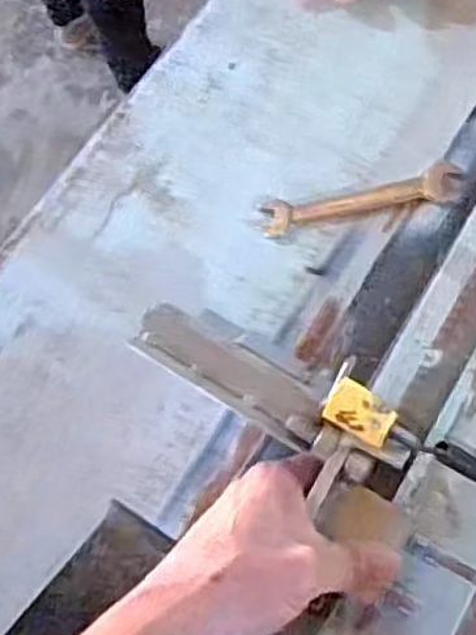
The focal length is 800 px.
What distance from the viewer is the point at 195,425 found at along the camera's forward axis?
21.71 inches

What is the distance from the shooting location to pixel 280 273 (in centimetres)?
56.8

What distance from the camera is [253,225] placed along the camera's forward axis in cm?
58.0

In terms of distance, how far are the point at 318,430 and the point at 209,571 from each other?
0.306 ft

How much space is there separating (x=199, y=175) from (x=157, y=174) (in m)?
0.03

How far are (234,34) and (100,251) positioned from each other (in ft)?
0.67

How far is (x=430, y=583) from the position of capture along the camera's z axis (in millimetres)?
501

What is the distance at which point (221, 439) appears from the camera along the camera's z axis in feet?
1.79

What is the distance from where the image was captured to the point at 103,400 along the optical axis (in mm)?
563

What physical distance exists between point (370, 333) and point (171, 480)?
159 millimetres

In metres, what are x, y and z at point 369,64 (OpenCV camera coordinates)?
(0.102, -0.199, 0.605)

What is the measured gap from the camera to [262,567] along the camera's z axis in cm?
40.2

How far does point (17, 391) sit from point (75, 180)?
153 millimetres

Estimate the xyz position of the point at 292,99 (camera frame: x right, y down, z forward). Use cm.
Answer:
(4.1, -16.9, 60.7)

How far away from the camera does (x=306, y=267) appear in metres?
0.57

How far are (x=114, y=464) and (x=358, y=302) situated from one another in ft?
0.62

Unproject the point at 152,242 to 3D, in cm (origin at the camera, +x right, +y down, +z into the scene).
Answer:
(-6.0, -5.6, 58.9)

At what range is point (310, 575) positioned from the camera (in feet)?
1.33

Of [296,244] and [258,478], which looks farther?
[296,244]
